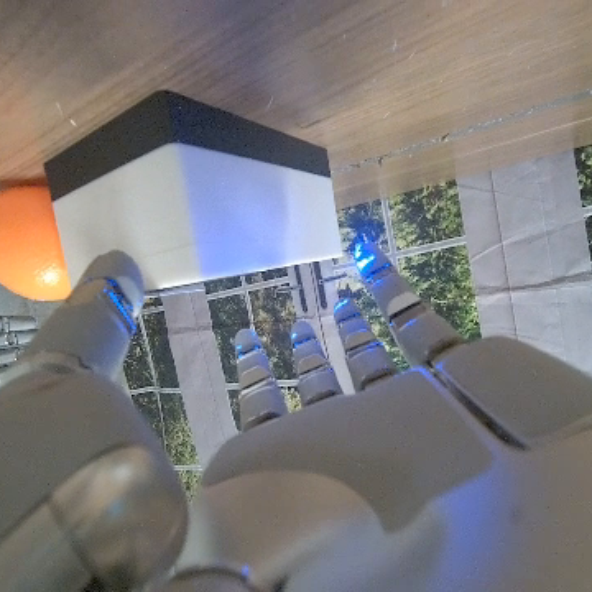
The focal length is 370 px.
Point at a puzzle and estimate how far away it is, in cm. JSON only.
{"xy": [198, 191], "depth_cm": 18.0}
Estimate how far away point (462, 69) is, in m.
0.202
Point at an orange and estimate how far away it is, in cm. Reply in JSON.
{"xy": [17, 240], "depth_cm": 23.3}
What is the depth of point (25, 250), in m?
0.234
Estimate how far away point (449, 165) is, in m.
0.454
